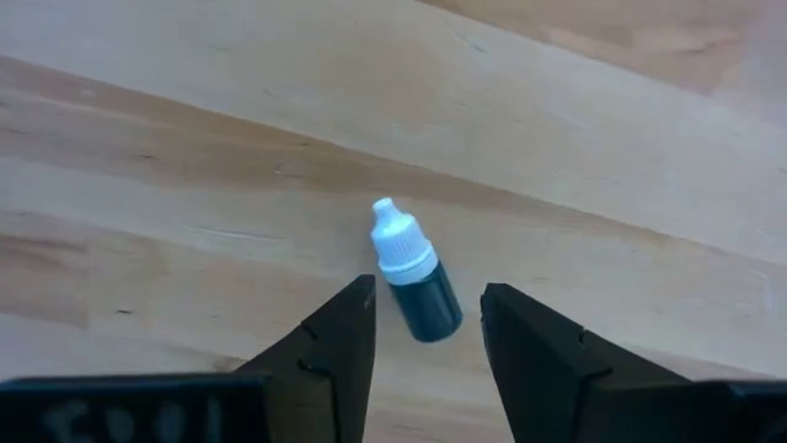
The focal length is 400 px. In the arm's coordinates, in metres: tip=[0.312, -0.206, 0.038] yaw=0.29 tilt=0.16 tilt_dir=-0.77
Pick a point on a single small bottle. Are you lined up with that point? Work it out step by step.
Single small bottle: pixel (417, 283)
Where the gripper would land: (420, 243)
Error right in the picture ≈ -0.001 m
Error up in the picture ≈ -0.013 m
Picture right, in the arm's axes = (cos(yaw), sin(yaw)) = (cos(0.29), sin(0.29)) = (0.958, 0.286)
Picture up, in the arm's axes = (-sin(yaw), cos(yaw)) = (-0.286, 0.958)
Move = error right × picture right + error up × picture up = -0.001 × (0.958, 0.286) + (-0.013) × (-0.286, 0.958) = (0.003, -0.013) m
Goal = tip + move = (0.312, -0.206) + (0.003, -0.013) = (0.315, -0.219) m
Distance to move = √(0.003² + (-0.013)²) = 0.013 m
Lined up (within 0.02 m)? 0.013 < 0.02, so yes
